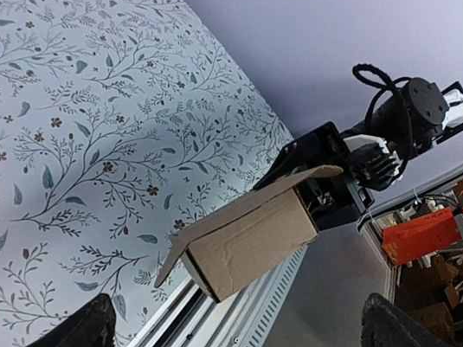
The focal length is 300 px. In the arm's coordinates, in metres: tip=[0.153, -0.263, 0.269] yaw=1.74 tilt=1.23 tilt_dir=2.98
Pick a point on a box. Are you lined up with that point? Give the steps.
Box: pixel (239, 241)
Where the gripper would land if it went straight down: (69, 325)
Offset right in the picture: about 0.074 m
Offset up in the picture: about 0.075 m
Picture right, in the arm's axes = (cos(yaw), sin(yaw)) = (cos(1.74), sin(1.74)) = (-0.168, 0.986)
Picture up, in the arm's axes = (-sin(yaw), cos(yaw)) = (-0.986, -0.168)
Move = offset right * picture right + offset up * picture up = 0.074 * (-0.168, 0.986) + 0.075 * (-0.986, -0.168) = (-0.086, 0.060) m
Target = tip + move = (0.153, -0.263) + (-0.086, 0.060) = (0.067, -0.203) m
Length of the move = sqrt((-0.086)^2 + 0.060^2) = 0.105 m
Lined up (within 0.02 m)? 0.105 >= 0.02, so no
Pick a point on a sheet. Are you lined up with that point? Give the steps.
Sheet: pixel (116, 125)
Where the gripper would land if it went straight down: (69, 325)
Offset right in the picture: about -0.010 m, after correcting for the viewing angle (in raw pixels, the point is right of the landing spot)
Offset up in the picture: about 0.287 m
Picture right, in the arm's axes = (cos(yaw), sin(yaw)) = (cos(1.74), sin(1.74)) = (-0.168, 0.986)
Picture up, in the arm's axes = (-sin(yaw), cos(yaw)) = (-0.986, -0.168)
Move = offset right * picture right + offset up * picture up = -0.010 * (-0.168, 0.986) + 0.287 * (-0.986, -0.168) = (-0.281, -0.058) m
Target = tip + move = (0.153, -0.263) + (-0.281, -0.058) = (-0.128, -0.321) m
Length of the move = sqrt((-0.281)^2 + (-0.058)^2) = 0.287 m
Lined up (within 0.02 m)? 0.287 >= 0.02, so no
